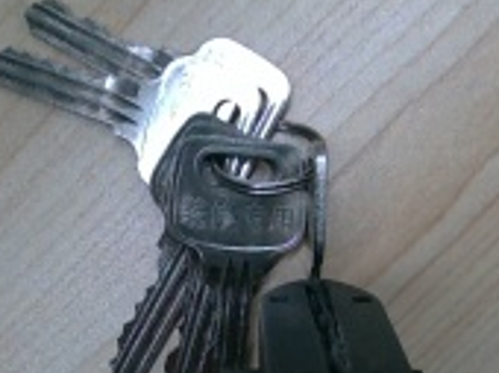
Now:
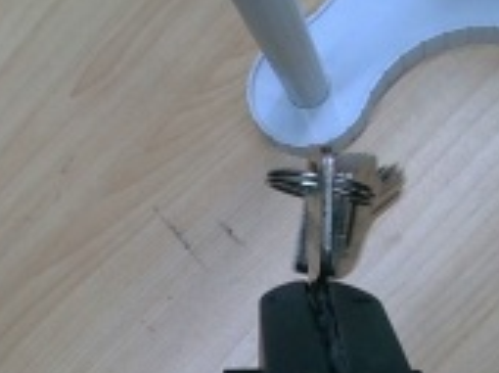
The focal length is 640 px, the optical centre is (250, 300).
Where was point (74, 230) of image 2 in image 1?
out of view
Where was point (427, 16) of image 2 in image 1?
out of view
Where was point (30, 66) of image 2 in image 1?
out of view
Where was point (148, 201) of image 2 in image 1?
out of view
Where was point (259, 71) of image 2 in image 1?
out of view
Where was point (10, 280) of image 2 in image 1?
out of view
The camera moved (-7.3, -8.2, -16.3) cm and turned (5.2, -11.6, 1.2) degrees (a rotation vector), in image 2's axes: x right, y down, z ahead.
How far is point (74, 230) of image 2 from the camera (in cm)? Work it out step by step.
Match in image 1: out of view, so can't triangulate
Depth by eye ≈ 33.6 cm
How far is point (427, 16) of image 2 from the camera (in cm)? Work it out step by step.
Match in image 1: out of view, so can't triangulate
Depth by eye ≈ 28.2 cm
